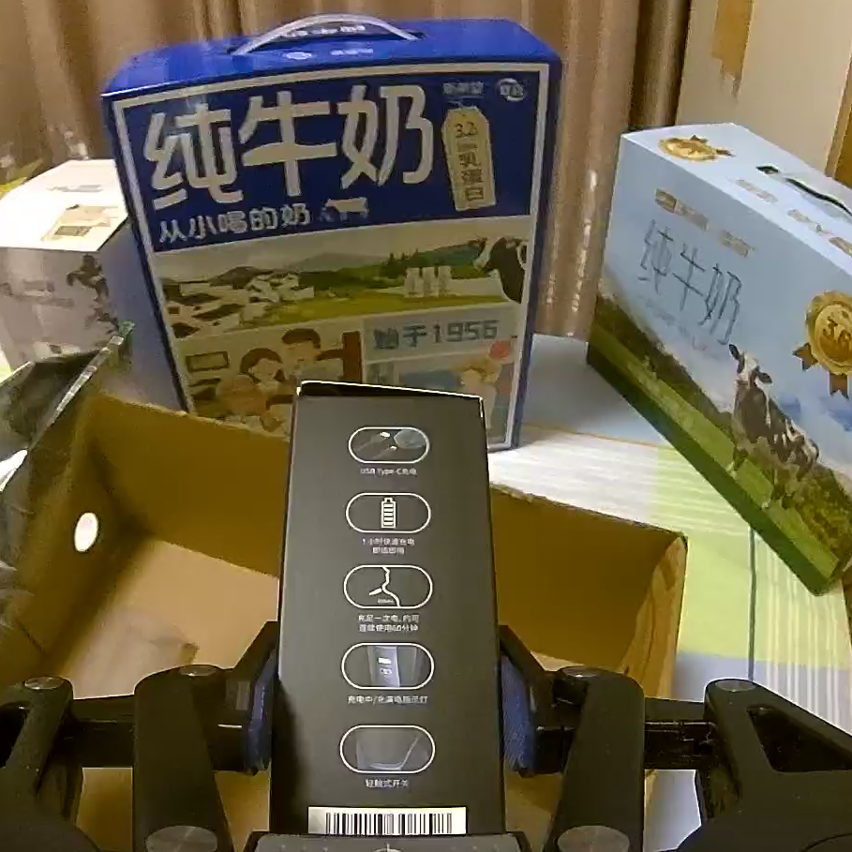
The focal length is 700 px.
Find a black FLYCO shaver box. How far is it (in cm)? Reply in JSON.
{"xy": [389, 604], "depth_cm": 11.8}
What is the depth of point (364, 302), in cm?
38.6
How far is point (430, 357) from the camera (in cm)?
42.2
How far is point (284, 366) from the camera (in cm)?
41.1
